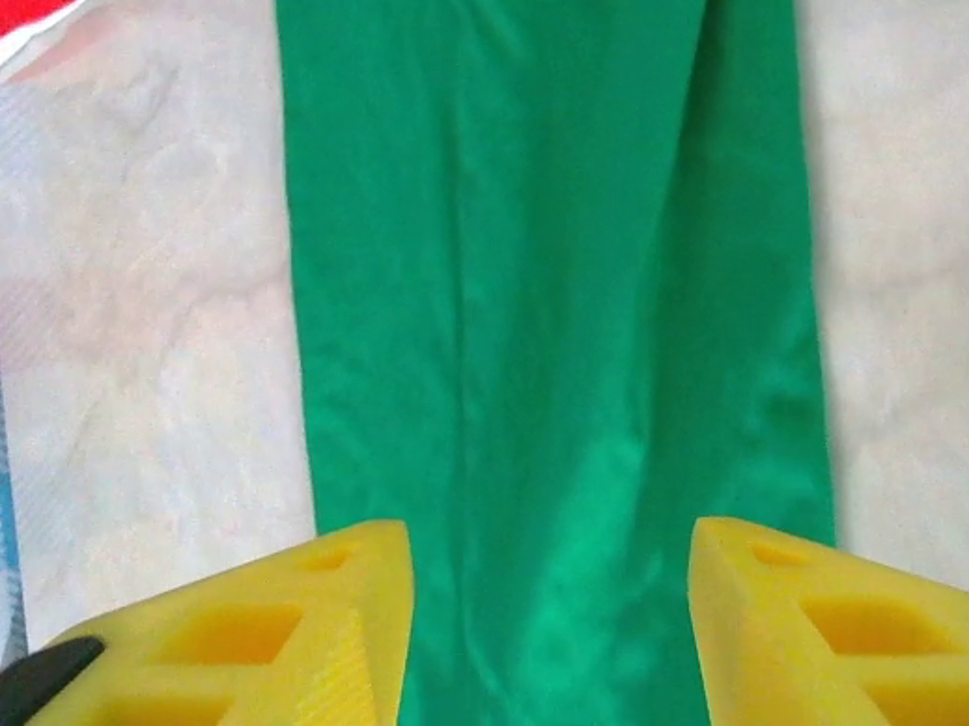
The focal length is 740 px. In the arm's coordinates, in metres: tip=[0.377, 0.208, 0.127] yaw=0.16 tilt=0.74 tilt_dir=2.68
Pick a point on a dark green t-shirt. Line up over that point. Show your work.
Dark green t-shirt: pixel (546, 204)
Going straight down, the gripper lands at: (815, 398)
Gap right in the picture ≈ -0.081 m
Gap up in the picture ≈ 0.051 m
Picture right, in the arm's axes = (cos(yaw), sin(yaw)) = (cos(0.16), sin(0.16)) = (0.987, 0.159)
Picture up, in the arm's axes = (-sin(yaw), cos(yaw)) = (-0.159, 0.987)
Move = gap right × picture right + gap up × picture up = -0.081 × (0.987, 0.159) + 0.051 × (-0.159, 0.987) = (-0.088, 0.037) m
Target = tip + move = (0.377, 0.208) + (-0.088, 0.037) = (0.289, 0.245) m
Length of the move = √((-0.088)² + 0.037²) = 0.095 m
Lined up already (within 0.02 m)? 0.095 ≥ 0.02, so no
